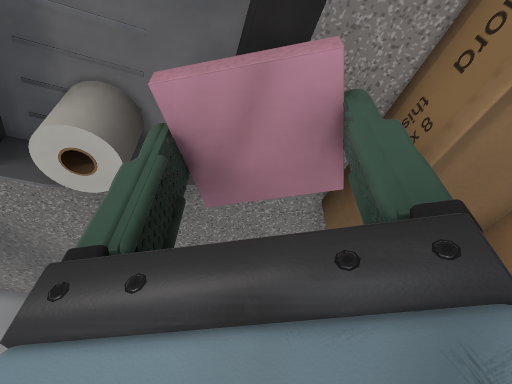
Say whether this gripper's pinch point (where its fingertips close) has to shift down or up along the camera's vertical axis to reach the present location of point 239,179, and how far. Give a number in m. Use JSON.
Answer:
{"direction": "down", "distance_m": 0.021}

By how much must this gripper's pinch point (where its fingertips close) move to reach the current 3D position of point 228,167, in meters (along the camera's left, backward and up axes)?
(0.015, -0.007, -0.015)

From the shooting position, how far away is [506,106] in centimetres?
25.1

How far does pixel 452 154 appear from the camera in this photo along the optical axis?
28.6cm

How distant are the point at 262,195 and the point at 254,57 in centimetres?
7.3

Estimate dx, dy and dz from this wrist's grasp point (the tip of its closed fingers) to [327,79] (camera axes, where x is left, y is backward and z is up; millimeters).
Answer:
(-26, 26, 16)

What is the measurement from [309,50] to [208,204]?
96 millimetres

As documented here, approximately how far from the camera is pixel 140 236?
0.103 meters

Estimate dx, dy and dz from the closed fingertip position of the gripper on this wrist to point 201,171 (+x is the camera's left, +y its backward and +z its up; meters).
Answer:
(0.029, -0.009, -0.017)

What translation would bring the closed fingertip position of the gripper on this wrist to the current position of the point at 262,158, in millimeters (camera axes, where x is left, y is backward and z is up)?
(-2, -3, -11)

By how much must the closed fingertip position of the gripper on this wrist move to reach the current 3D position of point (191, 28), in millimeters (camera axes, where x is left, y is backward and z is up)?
(44, -58, 79)

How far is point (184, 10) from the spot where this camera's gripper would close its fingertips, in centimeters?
11.0

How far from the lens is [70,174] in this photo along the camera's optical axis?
8.90 inches

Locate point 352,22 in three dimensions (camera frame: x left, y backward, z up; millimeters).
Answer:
(-63, -211, 111)

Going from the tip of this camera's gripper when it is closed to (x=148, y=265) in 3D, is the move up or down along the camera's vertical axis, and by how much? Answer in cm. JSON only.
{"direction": "down", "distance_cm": 4.3}

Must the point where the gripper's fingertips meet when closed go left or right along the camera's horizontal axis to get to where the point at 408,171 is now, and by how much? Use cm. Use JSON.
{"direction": "right", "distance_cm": 4.1}

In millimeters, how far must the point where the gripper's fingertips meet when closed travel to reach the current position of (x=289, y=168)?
23

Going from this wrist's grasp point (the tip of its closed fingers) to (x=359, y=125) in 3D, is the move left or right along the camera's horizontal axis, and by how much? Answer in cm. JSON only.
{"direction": "right", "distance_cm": 3.5}

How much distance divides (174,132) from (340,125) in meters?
0.073

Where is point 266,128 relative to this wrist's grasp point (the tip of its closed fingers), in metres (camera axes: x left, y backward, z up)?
(-0.003, 0.010, 0.001)
